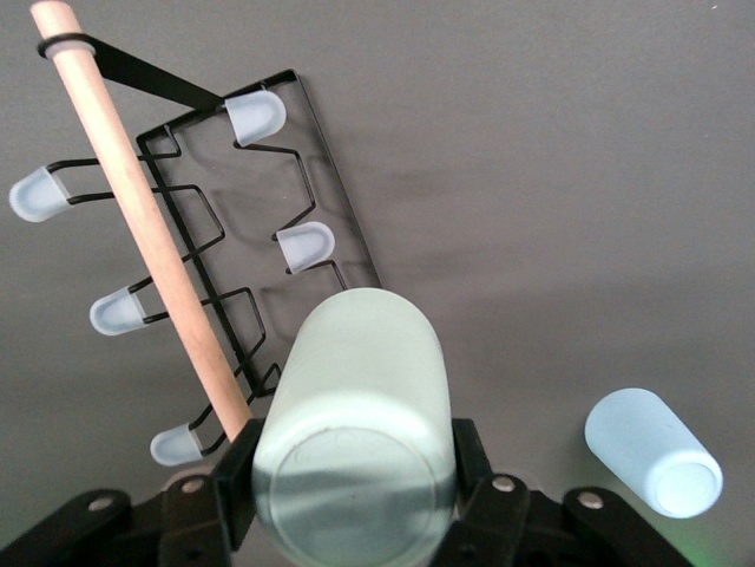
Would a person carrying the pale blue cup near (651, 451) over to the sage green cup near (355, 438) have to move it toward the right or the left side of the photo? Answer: Left
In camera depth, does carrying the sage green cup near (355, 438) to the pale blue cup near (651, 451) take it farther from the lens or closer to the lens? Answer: Farther
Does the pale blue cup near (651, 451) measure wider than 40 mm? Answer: Yes
